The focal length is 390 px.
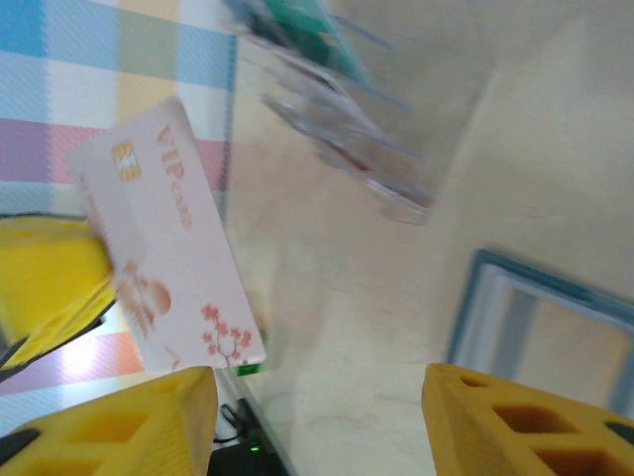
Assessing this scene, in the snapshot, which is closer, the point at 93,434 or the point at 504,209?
the point at 93,434

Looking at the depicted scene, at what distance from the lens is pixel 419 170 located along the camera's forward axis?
256mm

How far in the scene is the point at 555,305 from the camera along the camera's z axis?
172 millimetres

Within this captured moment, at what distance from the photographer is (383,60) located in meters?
0.29

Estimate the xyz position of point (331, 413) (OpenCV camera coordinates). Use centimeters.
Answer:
(1.8, 16.2, 36.2)

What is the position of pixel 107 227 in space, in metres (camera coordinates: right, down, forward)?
(-0.071, -0.004, 0.135)

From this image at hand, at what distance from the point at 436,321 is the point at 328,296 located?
13.3 centimetres

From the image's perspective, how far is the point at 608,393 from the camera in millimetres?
154

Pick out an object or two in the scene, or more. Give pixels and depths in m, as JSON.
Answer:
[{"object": "pink card", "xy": [163, 243], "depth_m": 0.128}]

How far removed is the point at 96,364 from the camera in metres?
0.68

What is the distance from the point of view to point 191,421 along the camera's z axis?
77 millimetres

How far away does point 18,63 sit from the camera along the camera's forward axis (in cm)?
52.9

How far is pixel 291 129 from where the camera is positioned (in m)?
0.42

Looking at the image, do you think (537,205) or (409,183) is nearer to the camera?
(537,205)

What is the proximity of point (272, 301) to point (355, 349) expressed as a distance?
0.17 meters

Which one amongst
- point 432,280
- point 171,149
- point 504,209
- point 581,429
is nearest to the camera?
point 581,429

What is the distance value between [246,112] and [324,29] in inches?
15.63

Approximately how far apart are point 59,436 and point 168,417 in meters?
0.02
